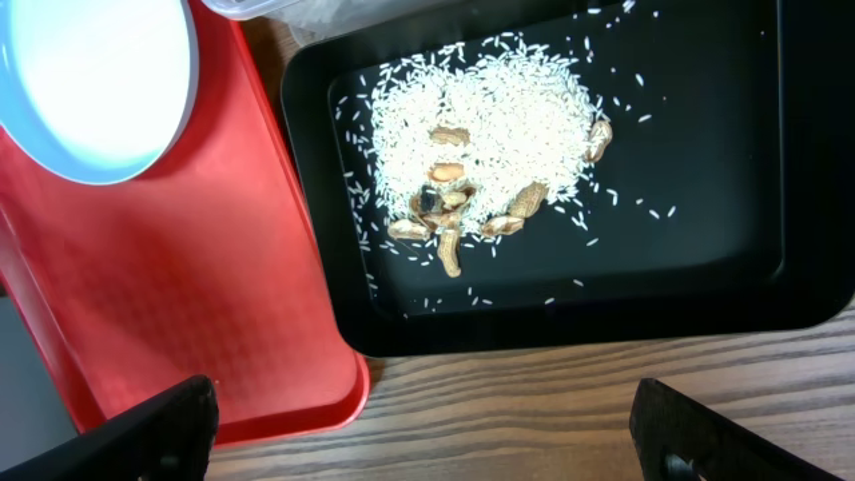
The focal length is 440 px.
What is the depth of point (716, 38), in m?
0.221
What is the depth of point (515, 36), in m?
0.243
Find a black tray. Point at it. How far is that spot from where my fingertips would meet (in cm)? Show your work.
Where the fingertips would meet: at (422, 398), depth ≈ 9.5 cm
Black tray: at (731, 267), depth ≈ 24.5 cm
Forward = object depth − fingertip depth = 24.5 − 9.5 = 15.0 cm
Right of the fingertips ≈ 17.6 cm
Down from the fingertips ≈ -1.9 cm
Total distance = √(forward² + right² + down²) = √(15.0² + 17.6² + (-1.9)²) = 23.2 cm
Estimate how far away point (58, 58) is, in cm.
31.5
